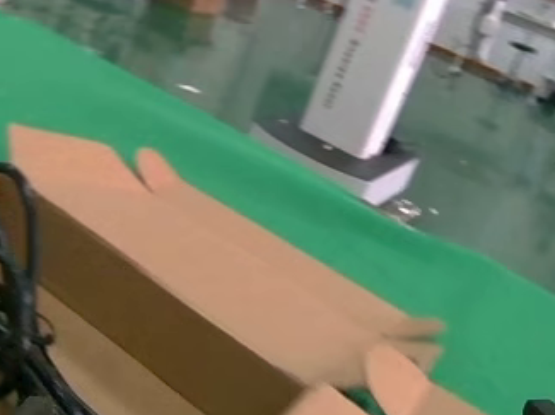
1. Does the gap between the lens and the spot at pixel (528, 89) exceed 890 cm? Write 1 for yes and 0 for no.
0
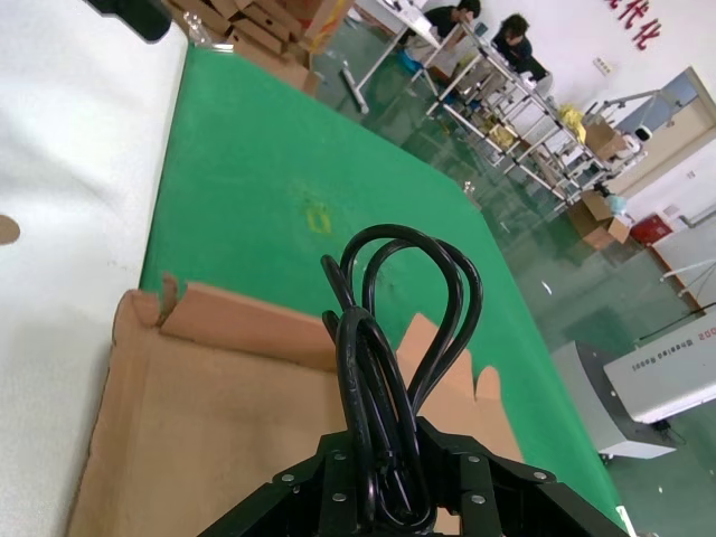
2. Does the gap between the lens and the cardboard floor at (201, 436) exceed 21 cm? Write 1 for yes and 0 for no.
1
